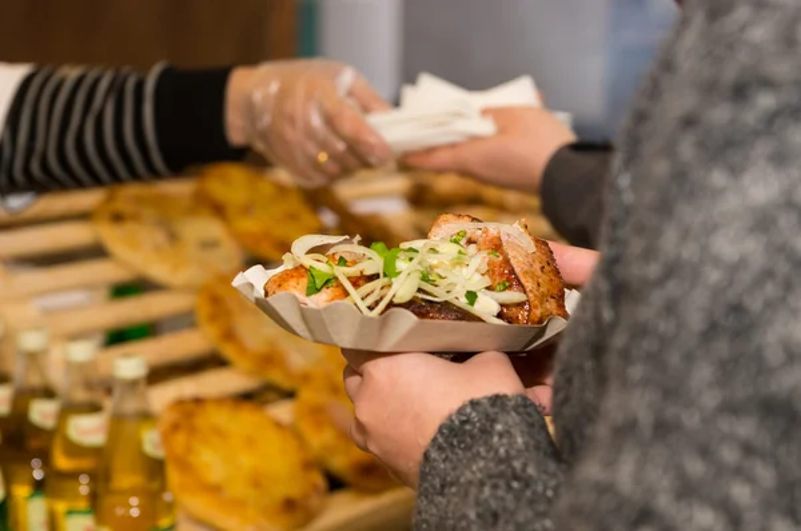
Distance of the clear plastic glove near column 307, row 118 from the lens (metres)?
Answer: approximately 1.353 m
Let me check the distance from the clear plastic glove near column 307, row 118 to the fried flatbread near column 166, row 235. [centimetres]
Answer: approximately 18.3 cm
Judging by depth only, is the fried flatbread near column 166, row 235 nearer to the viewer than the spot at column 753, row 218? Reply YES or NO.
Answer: NO
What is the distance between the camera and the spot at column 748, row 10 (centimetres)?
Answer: approximately 62.9 cm
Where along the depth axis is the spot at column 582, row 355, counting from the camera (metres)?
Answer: approximately 0.678 m
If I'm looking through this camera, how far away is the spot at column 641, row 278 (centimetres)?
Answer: approximately 63.8 cm
